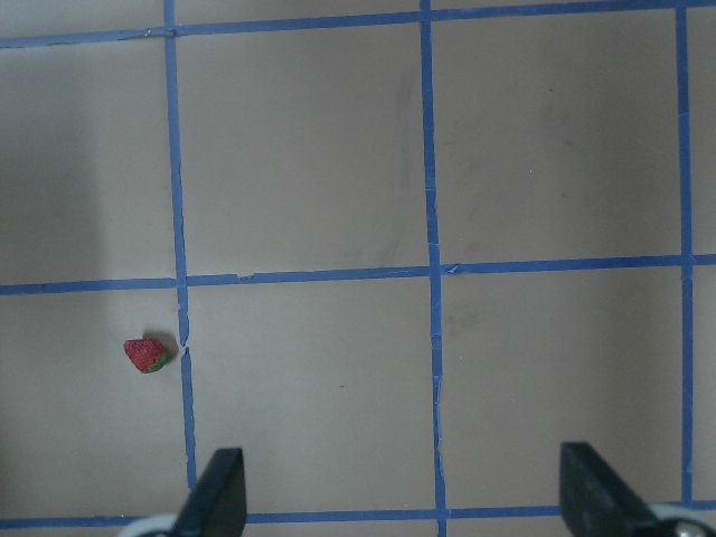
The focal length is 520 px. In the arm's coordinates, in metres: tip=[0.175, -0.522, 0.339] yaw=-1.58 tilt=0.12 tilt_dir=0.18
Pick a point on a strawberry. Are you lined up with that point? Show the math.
Strawberry: at (148, 352)
Spot straight below the gripper: (385, 336)
Offset right in the image ~ -0.219 m
Offset up in the image ~ -0.008 m
Image right, in the arm's axes = (cos(yaw), sin(yaw)) = (cos(-1.58), sin(-1.58)) = (-0.009, -1.000)
Image up, in the arm's axes = (-sin(yaw), cos(yaw)) = (1.000, -0.009)
Move = offset right * image right + offset up * image up = -0.219 * (-0.009, -1.000) + (-0.008) * (1.000, -0.009) = (-0.006, 0.219) m
New position = tip + move = (0.175, -0.522) + (-0.006, 0.219) = (0.169, -0.303) m
Distance to move = sqrt((-0.006)**2 + 0.219**2) = 0.219 m
Lined up (within 0.02 m)? 0.219 >= 0.02, so no
